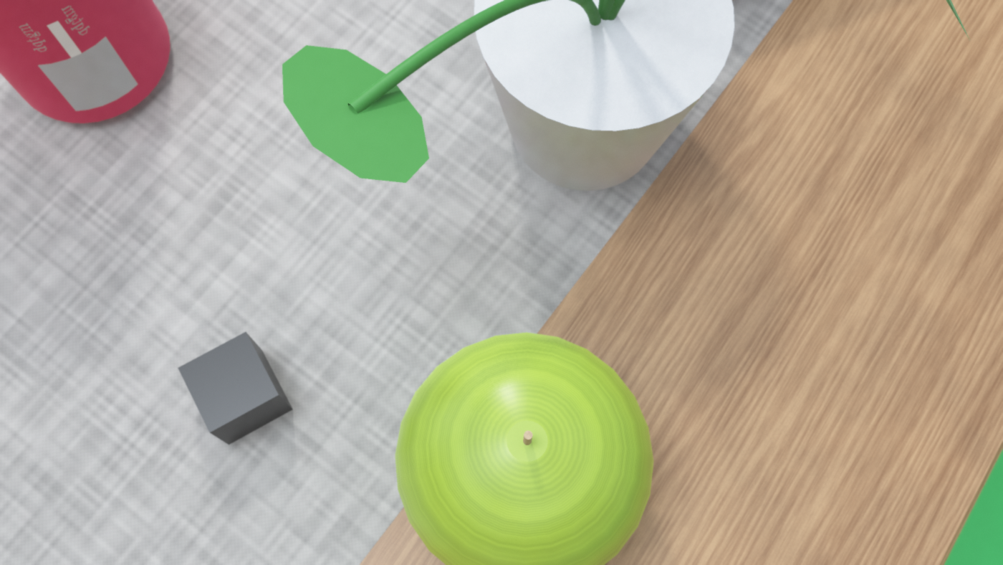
The range from the camera to pixel 480,71 is 42.0 centimetres.
Pixel 741,247 has a depth from the camera of 39.7 centimetres.
The distance between the lens and the block @ 235,388 is 35.1 centimetres.
Measured from the camera, the closer of pixel 108,193 and pixel 388,174 is pixel 388,174.
The distance from the camera to pixel 622,100 exceeds that to pixel 359,140 by 7.7 centimetres.
From the lens, pixel 260,366 is about 35.4 centimetres away.
